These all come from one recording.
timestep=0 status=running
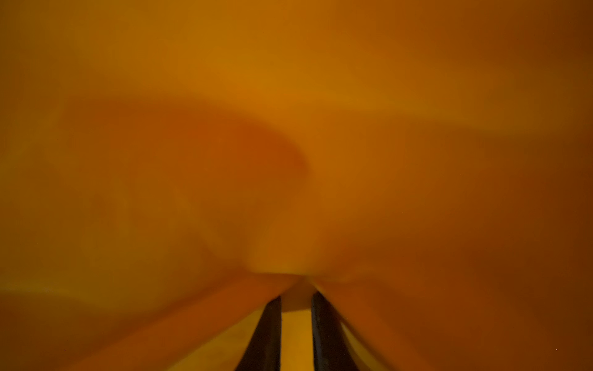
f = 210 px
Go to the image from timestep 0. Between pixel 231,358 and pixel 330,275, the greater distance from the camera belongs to pixel 231,358.
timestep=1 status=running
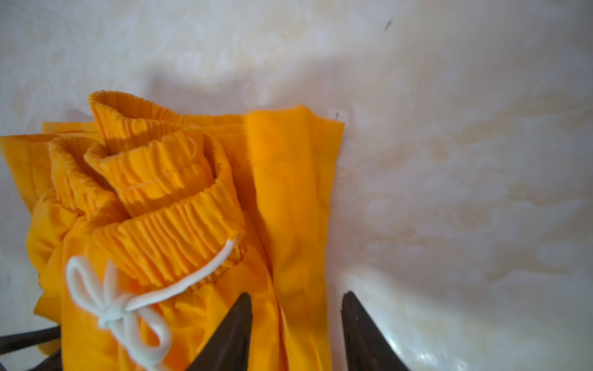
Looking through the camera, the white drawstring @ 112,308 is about 10.0 cm away.
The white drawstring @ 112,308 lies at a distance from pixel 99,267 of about 2.4 cm.
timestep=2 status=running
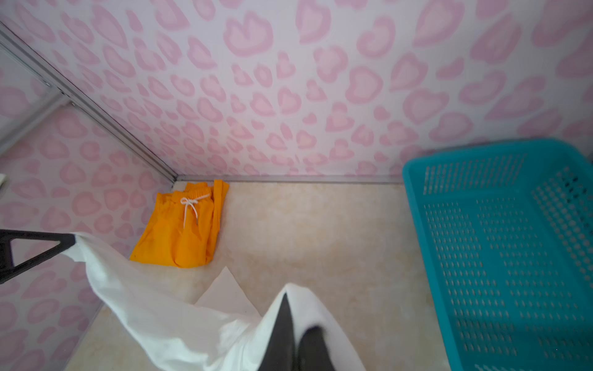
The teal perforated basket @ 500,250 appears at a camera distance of 38.8 cm.
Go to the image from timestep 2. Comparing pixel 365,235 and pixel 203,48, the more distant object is pixel 365,235.
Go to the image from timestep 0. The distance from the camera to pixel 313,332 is 8.5 cm.
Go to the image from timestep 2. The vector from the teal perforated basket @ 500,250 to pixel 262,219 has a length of 52.7 cm.
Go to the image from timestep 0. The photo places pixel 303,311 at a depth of 9.3 cm.
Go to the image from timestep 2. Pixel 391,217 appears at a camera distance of 48.8 cm.
